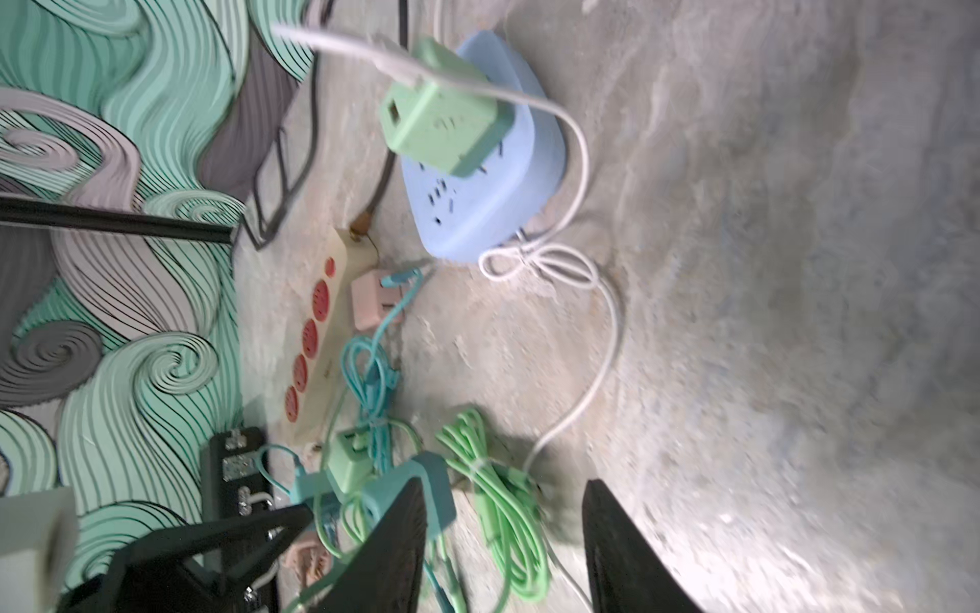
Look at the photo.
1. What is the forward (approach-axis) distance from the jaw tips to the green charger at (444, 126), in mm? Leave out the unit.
106
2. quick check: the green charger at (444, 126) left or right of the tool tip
left
